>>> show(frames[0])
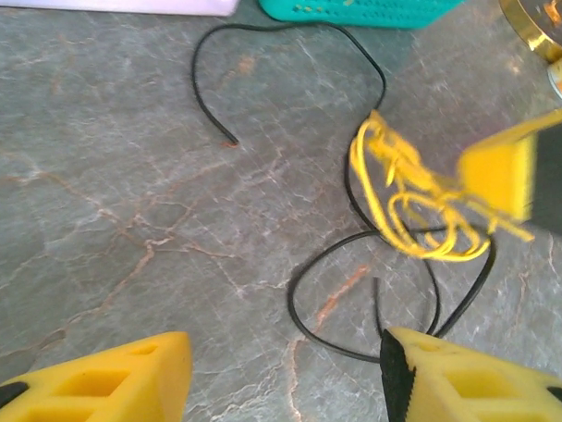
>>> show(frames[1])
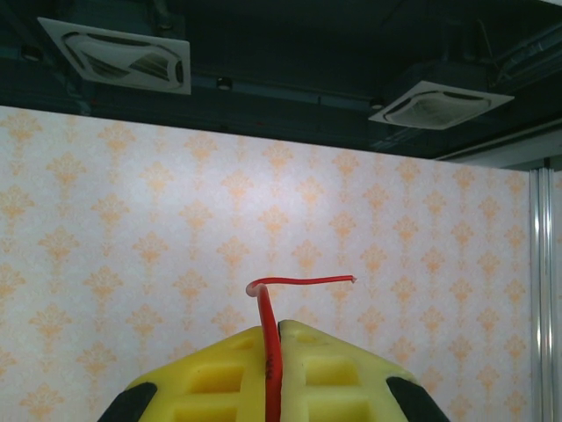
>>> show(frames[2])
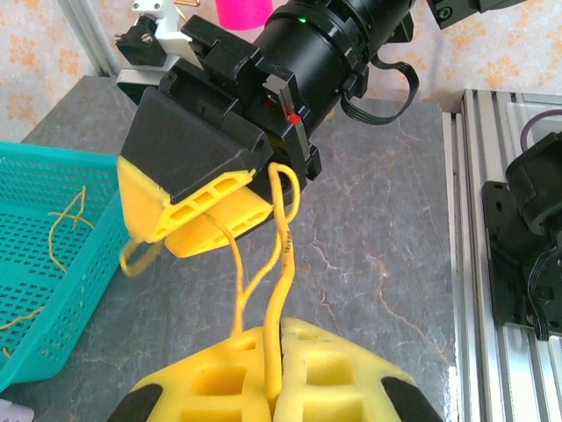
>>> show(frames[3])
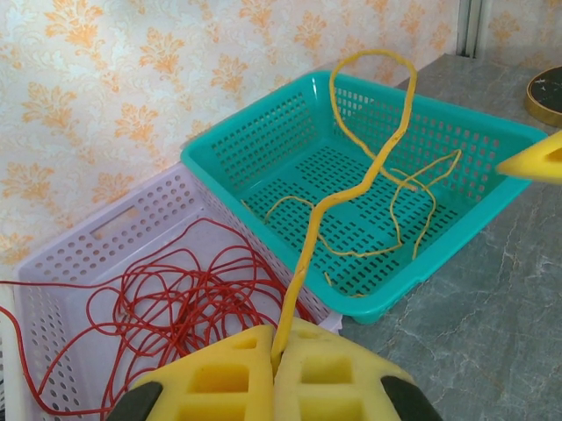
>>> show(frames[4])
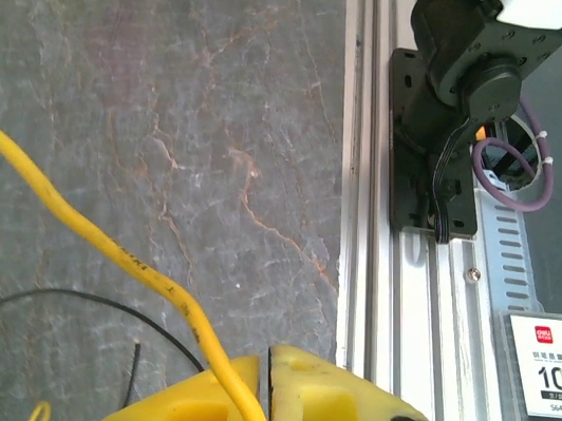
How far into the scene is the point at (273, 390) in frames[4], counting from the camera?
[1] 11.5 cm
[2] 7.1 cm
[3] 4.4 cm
[2]
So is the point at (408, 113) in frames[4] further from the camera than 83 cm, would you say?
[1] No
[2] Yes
[1]
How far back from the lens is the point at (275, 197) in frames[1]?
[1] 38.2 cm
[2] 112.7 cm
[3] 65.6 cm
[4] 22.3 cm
[3]
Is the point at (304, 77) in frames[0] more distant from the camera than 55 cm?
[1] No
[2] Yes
[1]
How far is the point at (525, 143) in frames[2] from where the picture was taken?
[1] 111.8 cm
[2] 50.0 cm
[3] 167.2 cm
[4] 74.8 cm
[2]
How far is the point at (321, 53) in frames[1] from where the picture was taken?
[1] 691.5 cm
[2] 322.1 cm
[2]
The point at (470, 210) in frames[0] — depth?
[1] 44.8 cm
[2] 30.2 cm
[2]
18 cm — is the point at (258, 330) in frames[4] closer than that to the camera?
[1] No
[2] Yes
[1]
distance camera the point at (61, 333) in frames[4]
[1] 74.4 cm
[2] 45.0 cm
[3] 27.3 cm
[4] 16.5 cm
[3]
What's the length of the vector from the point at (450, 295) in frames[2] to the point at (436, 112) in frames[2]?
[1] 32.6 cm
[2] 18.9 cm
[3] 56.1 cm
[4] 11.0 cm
[1]
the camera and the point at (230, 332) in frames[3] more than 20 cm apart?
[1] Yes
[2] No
[1]
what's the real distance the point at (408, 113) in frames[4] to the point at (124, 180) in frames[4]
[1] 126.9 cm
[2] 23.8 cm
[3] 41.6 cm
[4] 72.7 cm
[2]
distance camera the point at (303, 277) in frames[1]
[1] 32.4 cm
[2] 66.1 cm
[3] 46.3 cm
[2]
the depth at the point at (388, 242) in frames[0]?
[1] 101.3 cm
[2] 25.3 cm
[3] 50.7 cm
[2]
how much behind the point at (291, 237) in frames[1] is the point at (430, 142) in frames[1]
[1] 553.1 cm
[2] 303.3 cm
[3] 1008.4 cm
[2]
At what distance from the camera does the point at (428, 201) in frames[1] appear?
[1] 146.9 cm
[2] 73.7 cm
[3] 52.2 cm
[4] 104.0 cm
[2]
